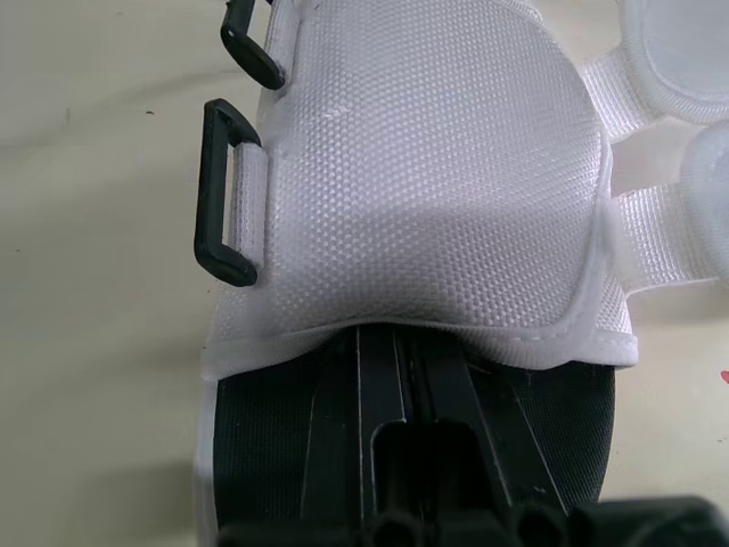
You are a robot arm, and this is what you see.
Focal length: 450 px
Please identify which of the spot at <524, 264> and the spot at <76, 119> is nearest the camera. spot at <524, 264>
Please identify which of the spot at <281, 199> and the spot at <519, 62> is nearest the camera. spot at <281, 199>
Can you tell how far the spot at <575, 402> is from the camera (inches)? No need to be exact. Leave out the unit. 4
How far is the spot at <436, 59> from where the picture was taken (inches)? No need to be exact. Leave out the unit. 4
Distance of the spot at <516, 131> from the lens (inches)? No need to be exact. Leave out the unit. 4
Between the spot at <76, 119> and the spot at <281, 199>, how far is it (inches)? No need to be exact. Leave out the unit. 6
